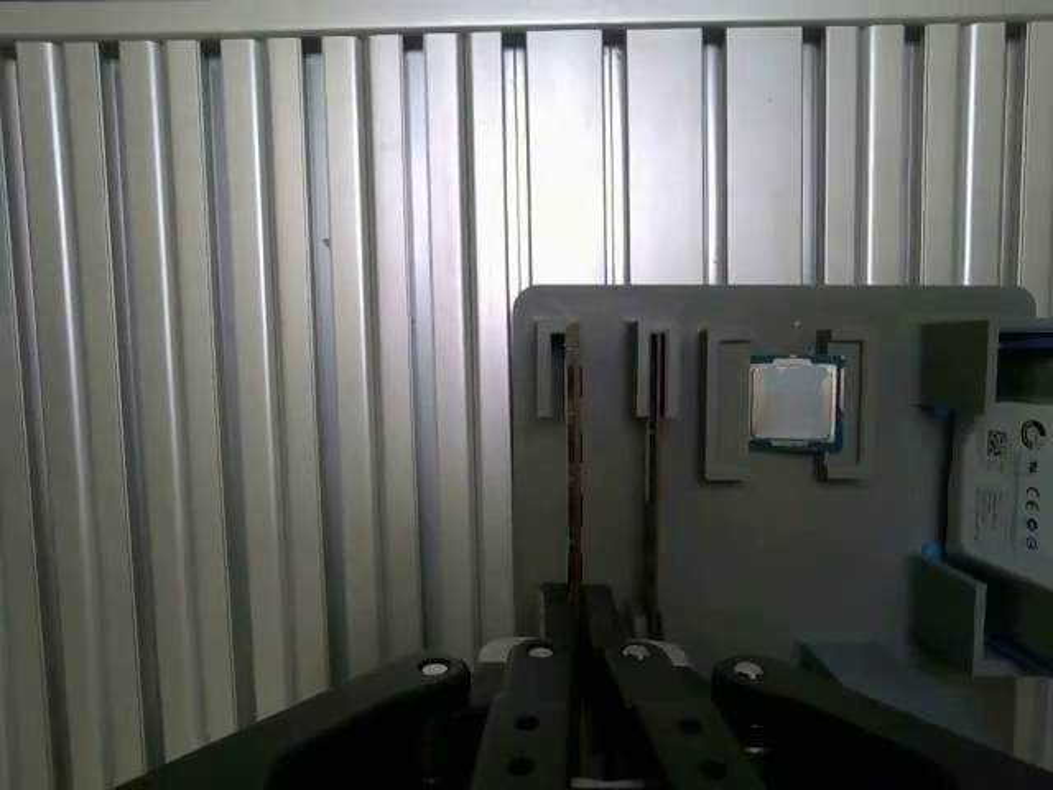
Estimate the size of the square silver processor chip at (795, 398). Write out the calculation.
Actual span ≈ 3.4 cm
Edge pixels: (795, 357), (795, 446)
Apparent span = 446 − 357 = 89 px
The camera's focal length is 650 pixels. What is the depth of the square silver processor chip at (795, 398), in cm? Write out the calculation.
Distance from the camera = focal length × actual span / apparent span = 650 × 3.4 / 89 = 24.8 cm
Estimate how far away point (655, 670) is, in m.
0.10
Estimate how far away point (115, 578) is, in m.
0.27
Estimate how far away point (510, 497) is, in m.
0.26
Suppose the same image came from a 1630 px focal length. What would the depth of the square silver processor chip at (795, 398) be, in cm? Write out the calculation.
Distance from the camera = focal length × actual span / apparent span = 1630 × 3.4 / 89 = 62.3 cm
